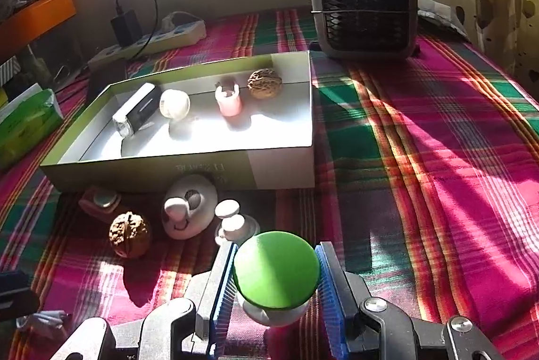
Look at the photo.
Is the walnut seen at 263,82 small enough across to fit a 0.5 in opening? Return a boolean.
false
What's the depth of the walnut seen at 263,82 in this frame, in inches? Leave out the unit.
10.1
